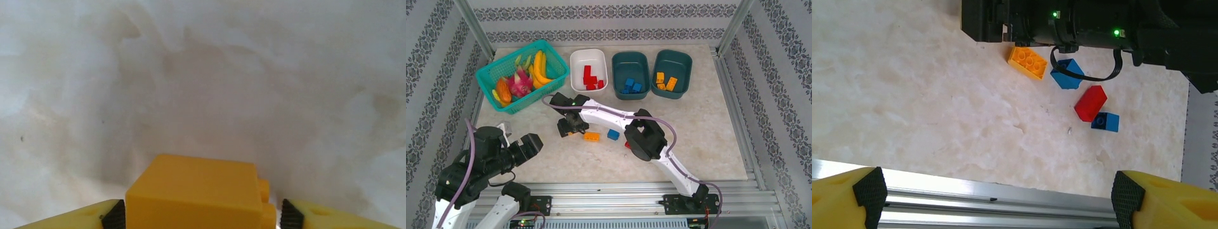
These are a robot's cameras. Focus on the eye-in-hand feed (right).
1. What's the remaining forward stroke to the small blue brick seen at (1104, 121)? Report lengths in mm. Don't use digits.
Three hundred thirty-two millimetres
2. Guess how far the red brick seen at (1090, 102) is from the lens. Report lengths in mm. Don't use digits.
Four hundred sixty-two millimetres
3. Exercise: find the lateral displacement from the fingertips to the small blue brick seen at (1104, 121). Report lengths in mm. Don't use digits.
Right one hundred eighty-nine millimetres
